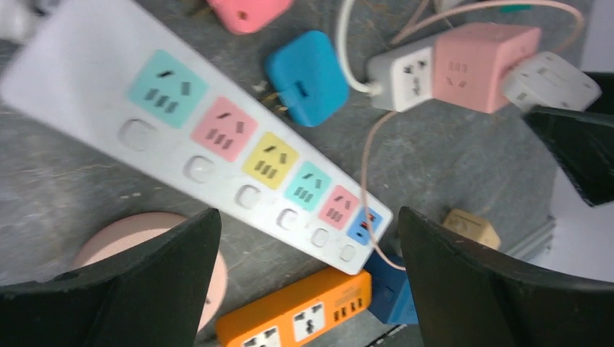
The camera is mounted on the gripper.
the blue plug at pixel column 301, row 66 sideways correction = 0.5 cm left
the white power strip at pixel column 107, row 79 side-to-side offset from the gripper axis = 10.7 cm left
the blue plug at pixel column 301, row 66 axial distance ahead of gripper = 13.5 cm
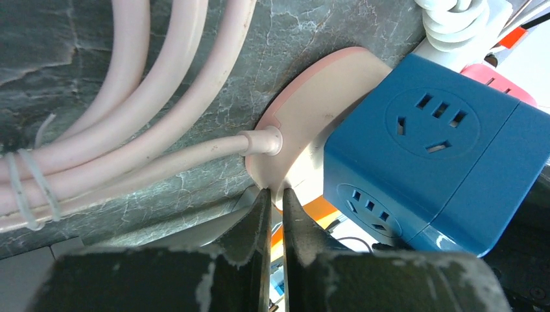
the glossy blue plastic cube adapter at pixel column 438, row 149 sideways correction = 5.6 cm right
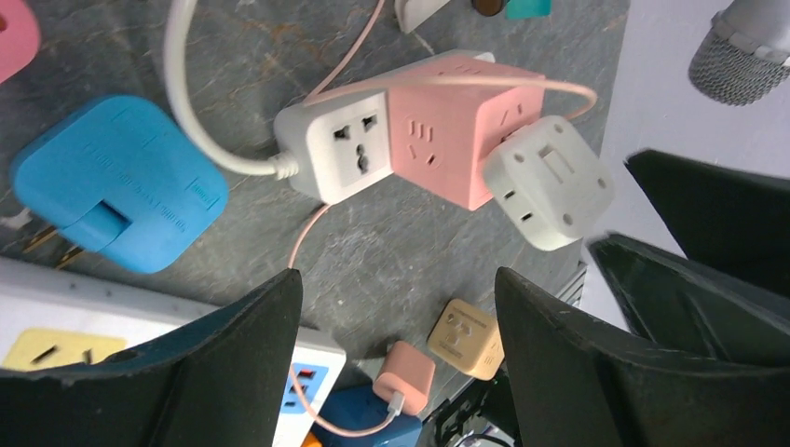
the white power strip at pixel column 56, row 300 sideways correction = 12.2 cm left
